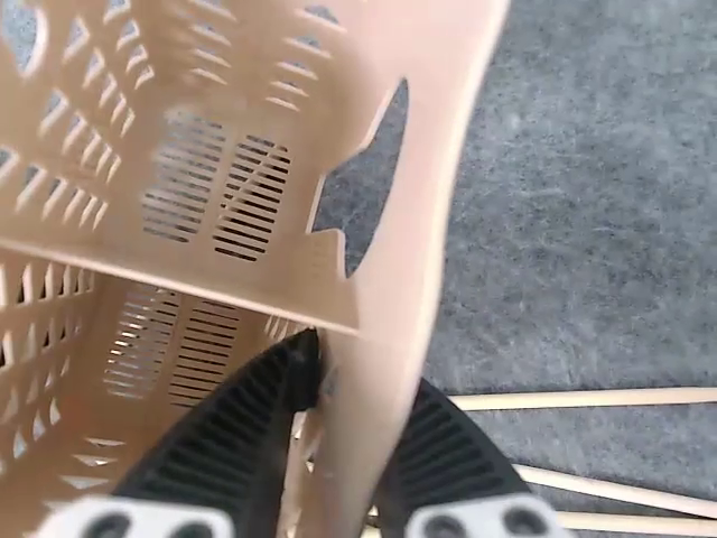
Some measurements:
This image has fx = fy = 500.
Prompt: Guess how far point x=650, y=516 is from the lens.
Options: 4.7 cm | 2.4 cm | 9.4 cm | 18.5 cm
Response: 18.5 cm

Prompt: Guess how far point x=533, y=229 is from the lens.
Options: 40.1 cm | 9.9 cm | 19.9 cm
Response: 19.9 cm

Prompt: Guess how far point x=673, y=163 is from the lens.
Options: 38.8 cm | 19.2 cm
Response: 19.2 cm

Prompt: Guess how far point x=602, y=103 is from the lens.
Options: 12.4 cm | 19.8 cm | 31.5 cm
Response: 19.8 cm

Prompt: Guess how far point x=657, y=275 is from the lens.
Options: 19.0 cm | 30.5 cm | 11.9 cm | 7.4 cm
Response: 19.0 cm

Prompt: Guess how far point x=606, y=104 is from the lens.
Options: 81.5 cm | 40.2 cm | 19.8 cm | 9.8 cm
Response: 19.8 cm

